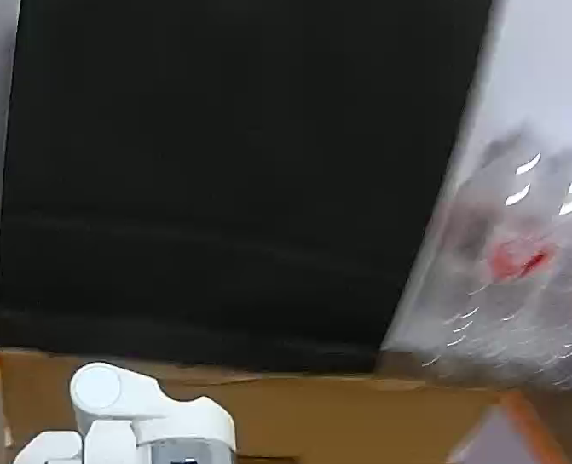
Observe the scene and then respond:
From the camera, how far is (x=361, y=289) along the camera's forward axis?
0.39 metres

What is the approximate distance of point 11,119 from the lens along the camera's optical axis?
297 millimetres

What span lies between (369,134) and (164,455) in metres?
0.25

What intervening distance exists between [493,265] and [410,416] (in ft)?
0.51

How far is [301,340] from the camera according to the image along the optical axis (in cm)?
39.3

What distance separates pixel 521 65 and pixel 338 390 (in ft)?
0.96

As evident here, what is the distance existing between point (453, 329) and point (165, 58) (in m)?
0.35

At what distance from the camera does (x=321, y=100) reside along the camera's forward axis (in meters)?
0.33

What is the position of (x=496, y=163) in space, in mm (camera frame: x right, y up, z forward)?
(166, 58, 482)

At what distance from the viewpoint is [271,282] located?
0.37 metres

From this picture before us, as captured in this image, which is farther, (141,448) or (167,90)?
(167,90)

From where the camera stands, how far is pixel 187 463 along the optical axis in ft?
0.40

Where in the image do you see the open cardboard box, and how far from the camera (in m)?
[353,427], 0.369 m

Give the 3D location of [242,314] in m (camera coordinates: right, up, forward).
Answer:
(-0.026, -0.049, 0.377)

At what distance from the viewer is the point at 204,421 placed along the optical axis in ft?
0.42

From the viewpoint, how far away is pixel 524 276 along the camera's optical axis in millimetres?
498

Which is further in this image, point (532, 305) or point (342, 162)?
point (532, 305)

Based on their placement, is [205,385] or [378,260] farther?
[378,260]
